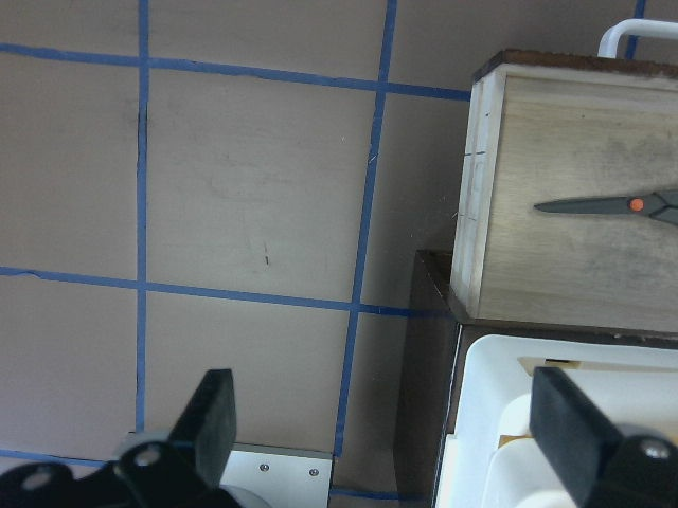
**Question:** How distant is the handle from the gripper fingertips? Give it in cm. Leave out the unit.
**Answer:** 32.9

